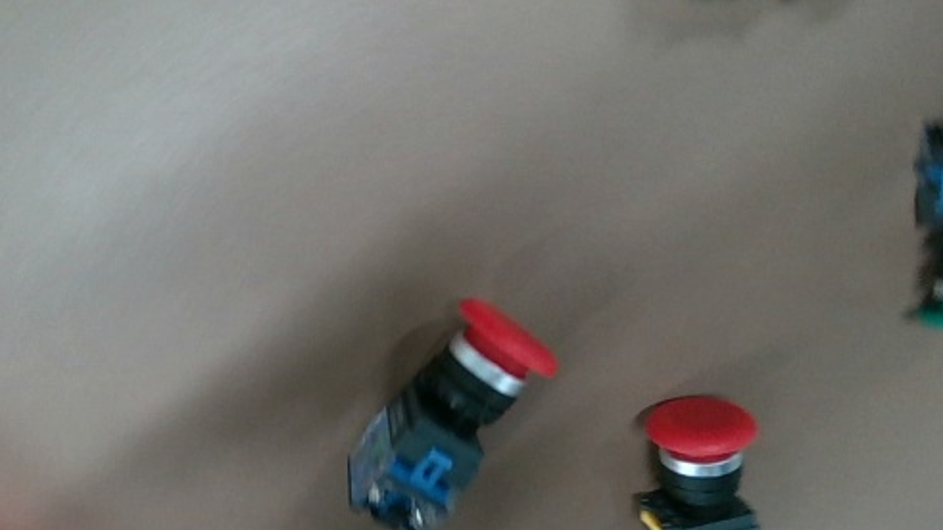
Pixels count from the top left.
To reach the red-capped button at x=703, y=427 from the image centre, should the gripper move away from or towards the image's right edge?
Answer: towards
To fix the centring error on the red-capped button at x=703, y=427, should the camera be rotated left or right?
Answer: right
